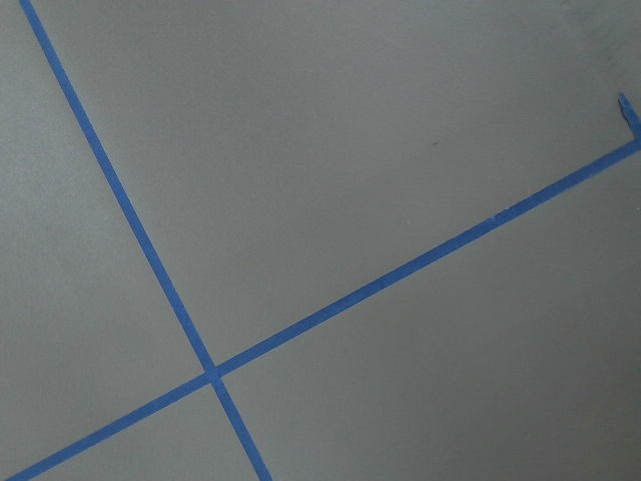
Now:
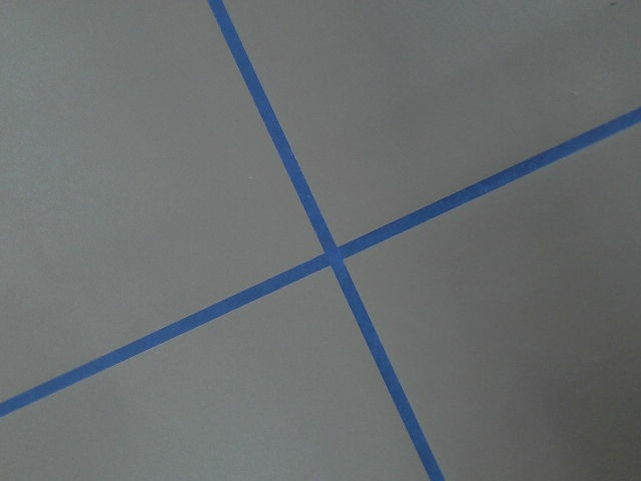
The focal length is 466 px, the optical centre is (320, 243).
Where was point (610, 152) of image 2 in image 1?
[444, 272]
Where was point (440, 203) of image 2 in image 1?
[300, 324]
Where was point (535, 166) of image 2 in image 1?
[380, 288]
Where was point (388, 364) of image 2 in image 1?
[265, 470]
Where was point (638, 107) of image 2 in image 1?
[466, 231]
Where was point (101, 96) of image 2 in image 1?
[17, 247]
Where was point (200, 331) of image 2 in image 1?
[104, 445]
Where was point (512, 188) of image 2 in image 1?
[361, 308]
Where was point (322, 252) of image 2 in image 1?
[202, 371]
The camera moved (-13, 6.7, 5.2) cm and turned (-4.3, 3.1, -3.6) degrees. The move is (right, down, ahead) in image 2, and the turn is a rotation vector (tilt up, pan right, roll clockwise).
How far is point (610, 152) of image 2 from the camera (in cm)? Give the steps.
Match in image 1: (444, 272)
Lens distortion: small
With the camera's turn undone = (444, 272) rotated by (4.3, -3.1, 3.6) degrees = (416, 244)
Parallax in x = 416 - 610 = -194 px
Pixels from centre = 416 - 320 = 96 px
Depth = (focal length * move right - pixels from centre * move ahead) / parallax = (466 * (-13) - 96 * 5.2) / (-194) = (-6058 - 499.2) / (-194) = -6557.2 / (-194) = 33.8 cm
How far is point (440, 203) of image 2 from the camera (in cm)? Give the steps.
Match in image 1: (300, 324)
Lens distortion: small
With the camera's turn undone = (300, 324) rotated by (4.3, -3.1, 3.6) degrees = (271, 286)
Parallax in x = 271 - 440 = -169 px
Pixels from centre = 271 - 320 = -49 px
Depth = (focal length * move right - pixels from centre * move ahead) / parallax = (466 * (-13) - (-49) * 5.2) / (-169) = (-6058 - (-254.8)) / (-169) = -5803.2 / (-169) = 34.3 cm
